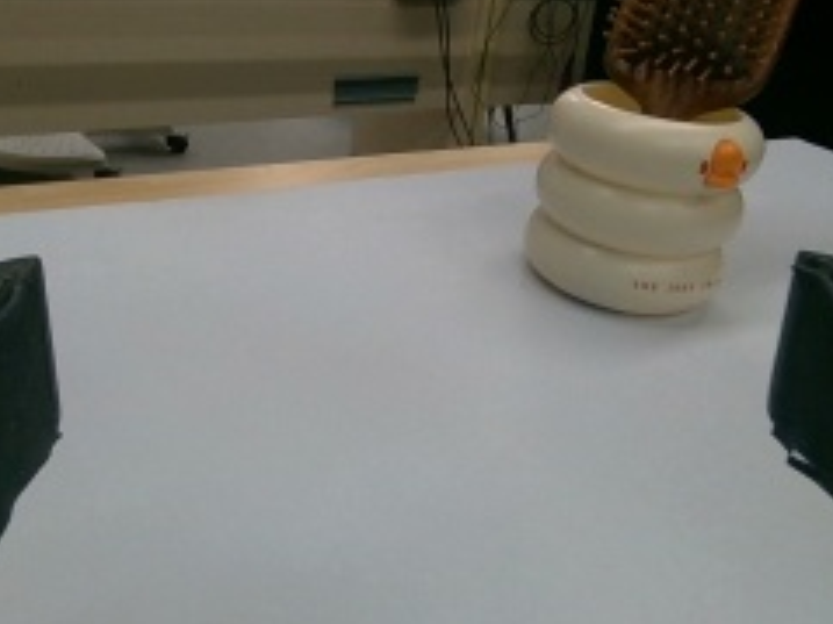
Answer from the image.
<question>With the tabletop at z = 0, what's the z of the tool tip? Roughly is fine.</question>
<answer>About 5 inches</answer>
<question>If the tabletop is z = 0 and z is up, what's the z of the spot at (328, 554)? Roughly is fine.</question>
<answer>About 0 inches</answer>
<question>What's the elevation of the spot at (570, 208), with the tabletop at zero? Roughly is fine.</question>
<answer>About 2 inches</answer>
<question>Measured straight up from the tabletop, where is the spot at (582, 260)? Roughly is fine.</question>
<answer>About 1 inch</answer>
